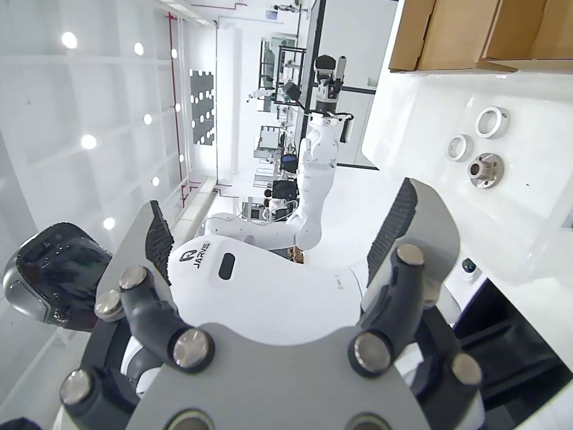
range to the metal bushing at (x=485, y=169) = 34.3 centimeters
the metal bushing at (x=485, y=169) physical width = 5.3 centimeters
